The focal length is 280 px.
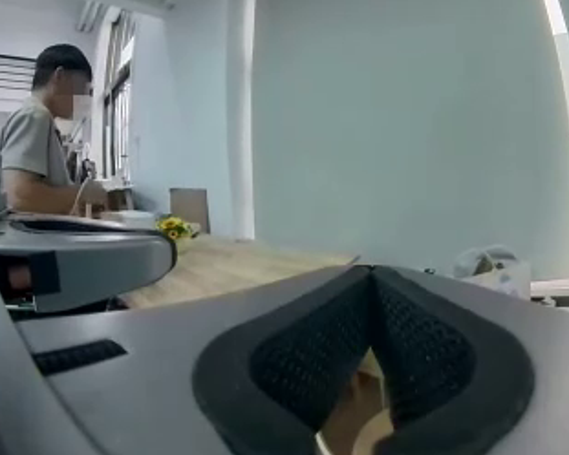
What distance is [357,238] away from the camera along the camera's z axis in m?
1.42

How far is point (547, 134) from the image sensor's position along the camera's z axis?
2.204ft

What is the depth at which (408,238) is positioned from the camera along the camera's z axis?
1.21 m

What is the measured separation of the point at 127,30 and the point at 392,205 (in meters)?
6.22

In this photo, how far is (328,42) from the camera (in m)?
1.24

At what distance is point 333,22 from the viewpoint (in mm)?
1183

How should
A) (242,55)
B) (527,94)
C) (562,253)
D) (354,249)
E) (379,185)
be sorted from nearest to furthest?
(527,94) < (562,253) < (379,185) < (354,249) < (242,55)

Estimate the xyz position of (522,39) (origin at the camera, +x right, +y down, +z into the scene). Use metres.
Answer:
(0.868, -0.659, 0.607)

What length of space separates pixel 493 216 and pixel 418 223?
1.094 ft

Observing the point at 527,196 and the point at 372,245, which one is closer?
the point at 527,196

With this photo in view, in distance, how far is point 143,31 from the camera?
9.519 ft

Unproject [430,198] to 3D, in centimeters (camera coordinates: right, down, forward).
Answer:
(61.7, -9.9, 108.4)

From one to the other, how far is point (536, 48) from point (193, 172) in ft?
7.46

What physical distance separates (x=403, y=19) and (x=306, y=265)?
3.805 feet

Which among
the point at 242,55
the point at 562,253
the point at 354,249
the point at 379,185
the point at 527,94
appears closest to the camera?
the point at 527,94

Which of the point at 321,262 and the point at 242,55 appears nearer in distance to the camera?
the point at 321,262

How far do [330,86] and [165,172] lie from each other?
73.55 inches

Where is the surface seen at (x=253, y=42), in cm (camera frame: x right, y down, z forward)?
(-28.7, -123.3, 167.6)

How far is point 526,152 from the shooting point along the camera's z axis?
0.75 metres

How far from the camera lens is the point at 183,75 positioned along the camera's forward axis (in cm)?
210.0

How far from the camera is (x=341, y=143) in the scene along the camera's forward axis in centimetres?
134.0

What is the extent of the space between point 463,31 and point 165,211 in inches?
108.74

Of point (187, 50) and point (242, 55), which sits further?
point (187, 50)
